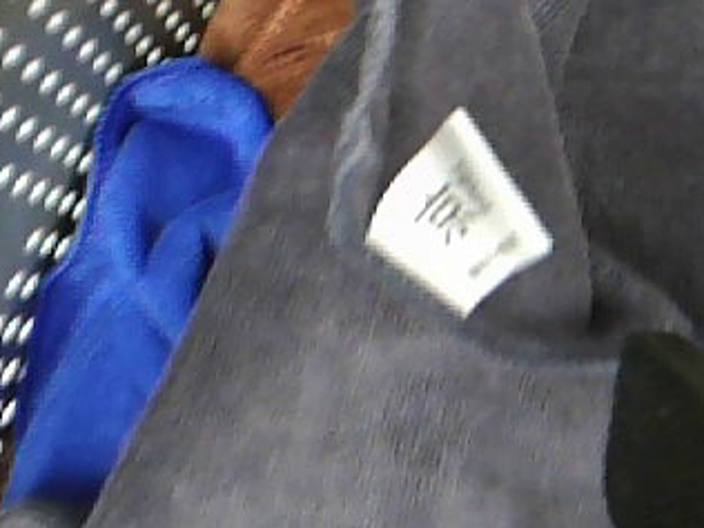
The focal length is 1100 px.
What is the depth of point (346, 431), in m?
0.211
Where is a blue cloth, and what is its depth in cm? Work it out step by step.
Location: (181, 137)
Opposite edges: (28, 496), (210, 65)
Apparent size = √((210 - 28)² + (496 - 65)²) = 468 px
Real size ≈ 10.4 cm
Depth = focal length × real size / apparent size = 1100 × 10.4 / 468 = 24.4 cm
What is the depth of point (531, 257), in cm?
17.3
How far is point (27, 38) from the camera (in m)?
0.206
